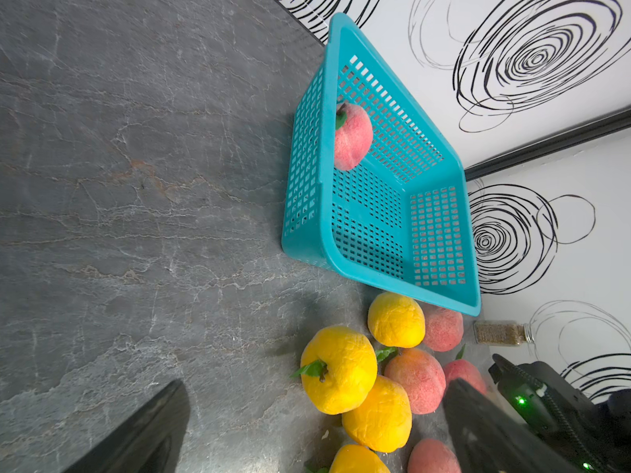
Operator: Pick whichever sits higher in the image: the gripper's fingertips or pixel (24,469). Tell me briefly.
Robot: The gripper's fingertips are higher in the image.
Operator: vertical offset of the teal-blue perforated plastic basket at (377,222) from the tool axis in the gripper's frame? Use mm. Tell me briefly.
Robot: Move the gripper 89 mm down.
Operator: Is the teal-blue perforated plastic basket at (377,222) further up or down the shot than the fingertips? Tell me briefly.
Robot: The teal-blue perforated plastic basket at (377,222) is further up in the shot.
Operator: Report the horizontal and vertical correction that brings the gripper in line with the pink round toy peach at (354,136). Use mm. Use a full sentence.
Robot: Aligning the claw with the pink round toy peach at (354,136) in the tool frame takes 47 mm right and 46 mm up.
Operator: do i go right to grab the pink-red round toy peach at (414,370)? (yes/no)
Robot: yes
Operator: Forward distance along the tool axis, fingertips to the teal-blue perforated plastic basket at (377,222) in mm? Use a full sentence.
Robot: Ignoring sideways offset, the teal-blue perforated plastic basket at (377,222) is ahead of the fingertips along the tool axis by 343 mm.
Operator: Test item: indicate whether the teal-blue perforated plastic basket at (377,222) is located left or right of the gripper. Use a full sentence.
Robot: In this image, the teal-blue perforated plastic basket at (377,222) sits on the gripper's right.
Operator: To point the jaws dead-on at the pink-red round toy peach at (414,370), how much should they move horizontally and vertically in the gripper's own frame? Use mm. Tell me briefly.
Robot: The gripper should go 130 mm right and 213 mm down.
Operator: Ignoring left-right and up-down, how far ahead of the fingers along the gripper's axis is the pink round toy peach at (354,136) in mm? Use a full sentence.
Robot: Counting only the direction the gripper points, the pink round toy peach at (354,136) is ahead of the jaw tips by 282 mm.
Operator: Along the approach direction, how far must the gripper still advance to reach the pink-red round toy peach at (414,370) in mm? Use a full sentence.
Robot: Along the tool axis, the pink-red round toy peach at (414,370) sits beyond the tool tip by 177 mm.
